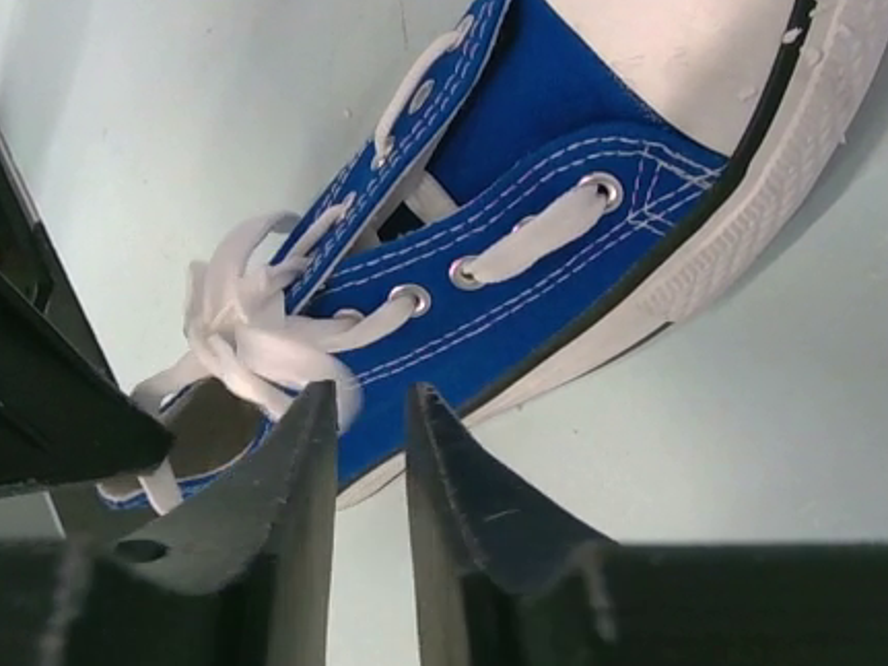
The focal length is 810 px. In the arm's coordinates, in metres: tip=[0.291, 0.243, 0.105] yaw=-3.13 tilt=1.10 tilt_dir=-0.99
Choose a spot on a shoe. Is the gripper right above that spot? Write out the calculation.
Shoe: pixel (588, 155)
Spot straight below the gripper: (579, 364)
Error right in the picture ≈ 0.019 m
Error up in the picture ≈ 0.046 m
Picture right, in the arm's axes = (cos(yaw), sin(yaw)) = (cos(-3.13), sin(-3.13)) = (-1.000, -0.012)
Picture up, in the arm's axes = (-sin(yaw), cos(yaw)) = (0.012, -1.000)
Move = error right × picture right + error up × picture up = 0.019 × (-1.000, -0.012) + 0.046 × (0.012, -1.000) = (-0.018, -0.046) m
Goal = tip + move = (0.291, 0.243) + (-0.018, -0.046) = (0.273, 0.197) m
Distance to move = √((-0.018)² + (-0.046)²) = 0.049 m
Lined up (within 0.02 m)? 0.049 ≥ 0.02, so no
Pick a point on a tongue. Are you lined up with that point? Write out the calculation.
Tongue: pixel (547, 87)
Spot straight below the gripper: (579, 364)
Error right in the picture ≈ 0.010 m (measured in the arm's xy plane; from this camera angle, the point appears left of the landing spot)
Error up in the picture ≈ 0.061 m
Picture right, in the arm's axes = (cos(yaw), sin(yaw)) = (cos(-3.13), sin(-3.13)) = (-1.000, -0.012)
Picture up, in the arm's axes = (-sin(yaw), cos(yaw)) = (0.012, -1.000)
Move = error right × picture right + error up × picture up = 0.010 × (-1.000, -0.012) + 0.061 × (0.012, -1.000) = (-0.009, -0.061) m
Goal = tip + move = (0.291, 0.243) + (-0.009, -0.061) = (0.282, 0.182) m
Distance to move = √((-0.009)² + (-0.061)²) = 0.062 m
Lined up (within 0.02 m)? 0.062 ≥ 0.02, so no
